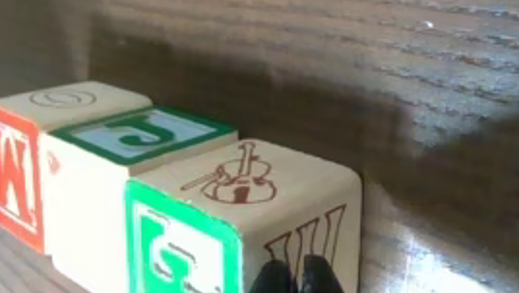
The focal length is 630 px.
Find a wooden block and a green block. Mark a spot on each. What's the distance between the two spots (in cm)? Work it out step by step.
Wooden block: at (97, 152), depth ≈ 11.4 cm
Green block: at (183, 241), depth ≈ 9.8 cm
Difference in the image plane ≈ 2.2 cm
Depth difference = 11.4 - 9.8 = 1.6 cm
Total distance = sqrt(difference in the image plane^2 + depth difference^2) = sqrt(2.2^2 + 1.6^2) = 2.7 cm
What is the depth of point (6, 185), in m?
0.14
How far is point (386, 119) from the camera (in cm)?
10.5
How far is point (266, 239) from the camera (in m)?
0.09
